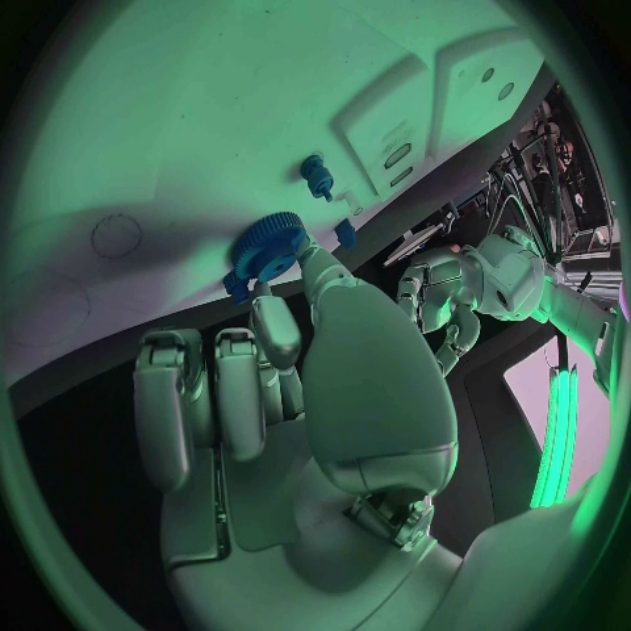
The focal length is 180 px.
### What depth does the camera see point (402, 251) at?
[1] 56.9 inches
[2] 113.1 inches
[1]

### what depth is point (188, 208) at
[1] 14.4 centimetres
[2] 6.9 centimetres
[2]

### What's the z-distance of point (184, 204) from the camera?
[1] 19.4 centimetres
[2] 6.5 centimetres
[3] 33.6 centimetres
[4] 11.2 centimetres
[2]

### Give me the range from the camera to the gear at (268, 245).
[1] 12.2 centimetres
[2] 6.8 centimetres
[1]

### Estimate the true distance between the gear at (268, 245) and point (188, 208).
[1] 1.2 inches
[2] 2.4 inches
[2]

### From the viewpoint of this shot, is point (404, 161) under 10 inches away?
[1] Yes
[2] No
[1]

